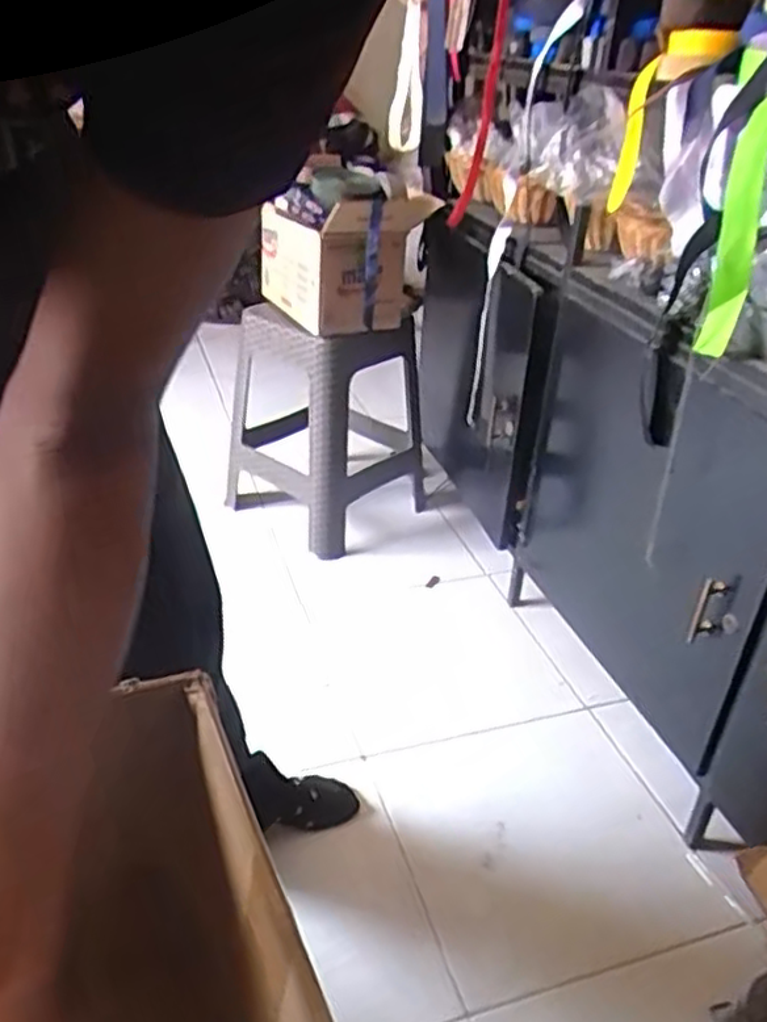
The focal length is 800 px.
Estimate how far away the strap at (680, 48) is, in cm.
97.9
